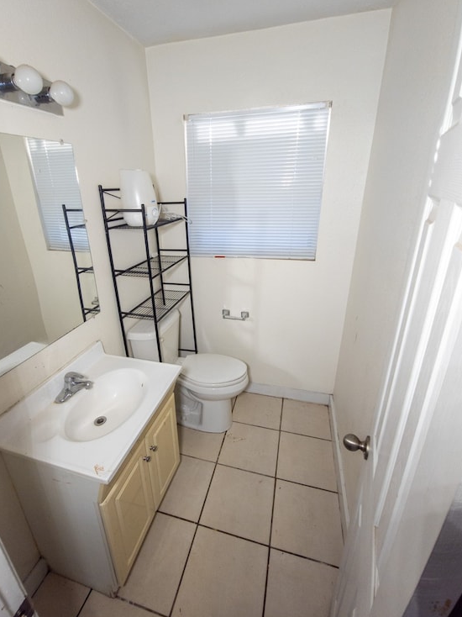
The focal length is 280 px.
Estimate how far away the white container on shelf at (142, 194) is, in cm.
144.6
